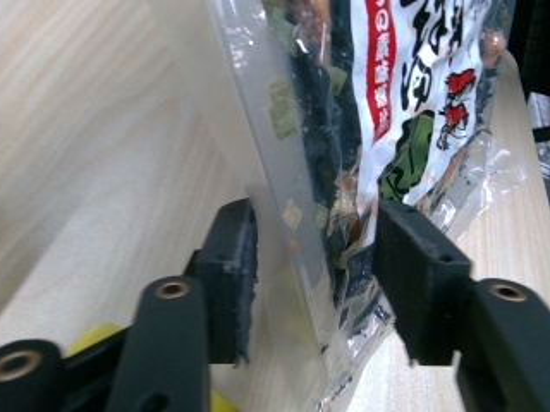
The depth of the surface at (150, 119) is 19 cm.
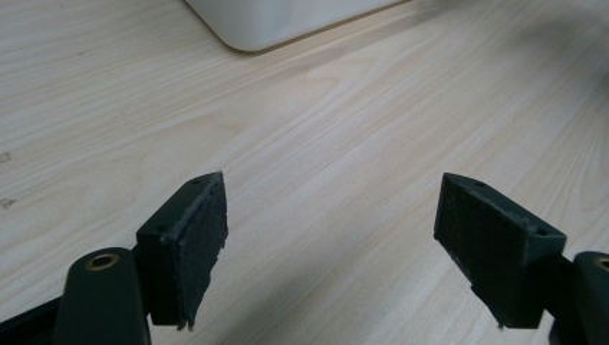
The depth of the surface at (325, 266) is 15 cm.
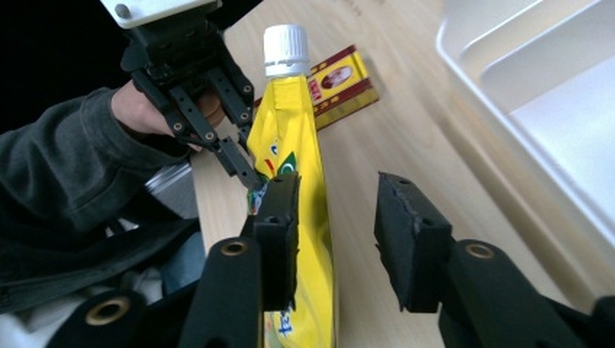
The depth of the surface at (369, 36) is 33 cm.
